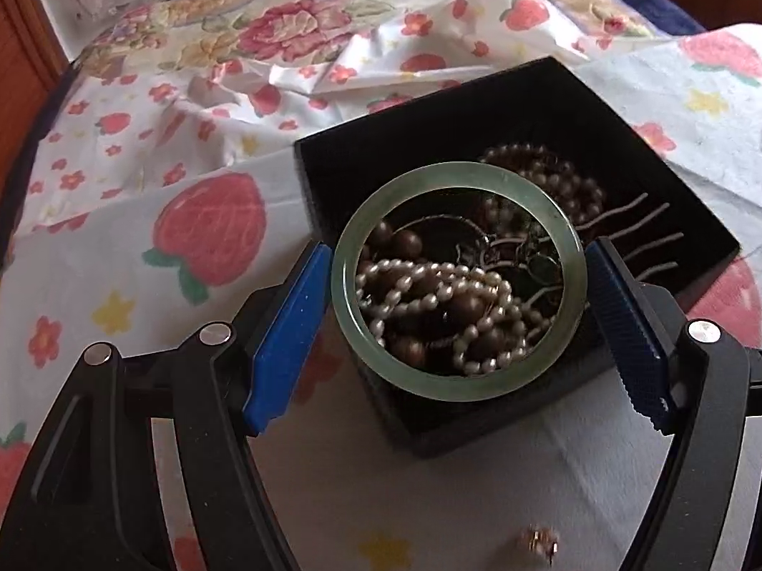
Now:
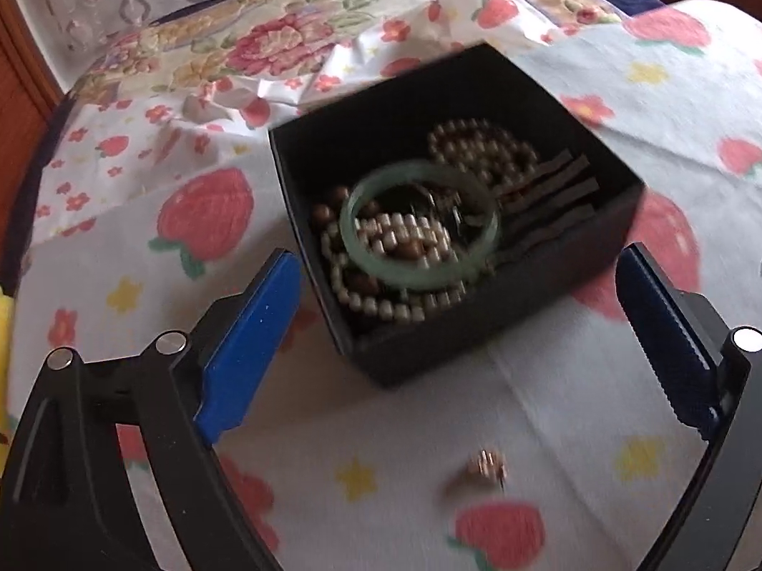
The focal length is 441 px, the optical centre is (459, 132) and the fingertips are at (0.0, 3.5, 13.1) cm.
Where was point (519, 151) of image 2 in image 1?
[581, 187]
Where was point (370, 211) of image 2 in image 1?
[410, 248]
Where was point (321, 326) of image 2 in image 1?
[348, 372]
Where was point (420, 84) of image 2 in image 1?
[470, 101]
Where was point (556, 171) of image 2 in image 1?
[626, 215]
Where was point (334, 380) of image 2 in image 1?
[360, 444]
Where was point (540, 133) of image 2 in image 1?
[608, 168]
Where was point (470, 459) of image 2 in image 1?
[518, 535]
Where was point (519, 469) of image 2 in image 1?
[570, 543]
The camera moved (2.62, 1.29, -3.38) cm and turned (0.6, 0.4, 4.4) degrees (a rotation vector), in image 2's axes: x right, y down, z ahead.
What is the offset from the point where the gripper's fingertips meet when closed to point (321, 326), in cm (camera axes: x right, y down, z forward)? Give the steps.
In image 1: (348, 372)
Lens distortion: too large to triangulate
Depth by eye ≈ 18.7 cm
Right of the camera ≈ -6.6 cm
Down from the camera ≈ 9.2 cm
Offset = (right, down, depth) - fingertips = (-6.6, 9.2, 18.7) - (0.0, 3.5, 13.1) = (-6.6, 5.7, 5.6) cm
Between the fingers? no
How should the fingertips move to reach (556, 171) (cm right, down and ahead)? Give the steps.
In image 1: (626, 215)
Lens distortion: too large to triangulate
Depth by eye ≈ 19.7 cm
Right of the camera = (x - centre x) · depth / focal length = (556 - 459) · 19.7 / 441 = 4.3 cm
Down from the camera = (y - centre y) · depth / focal length = (171 - 132) · 19.7 / 441 = 1.7 cm
Offset = (right, down, depth) - fingertips = (4.3, 1.7, 19.7) - (0.0, 3.5, 13.1) = (4.3, -1.8, 6.6) cm
Between the fingers? no
